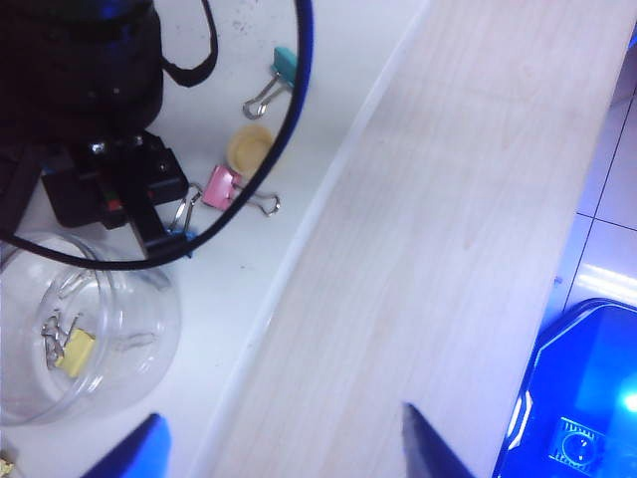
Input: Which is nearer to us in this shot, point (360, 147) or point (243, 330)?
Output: That's point (243, 330).
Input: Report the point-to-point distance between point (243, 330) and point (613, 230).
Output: I get 994 millimeters.
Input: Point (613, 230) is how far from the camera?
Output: About 994 millimeters.
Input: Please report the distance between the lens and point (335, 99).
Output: About 291 millimeters.
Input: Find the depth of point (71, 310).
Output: Its depth is about 296 millimeters.
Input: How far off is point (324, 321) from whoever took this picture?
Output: About 317 millimeters from the camera.
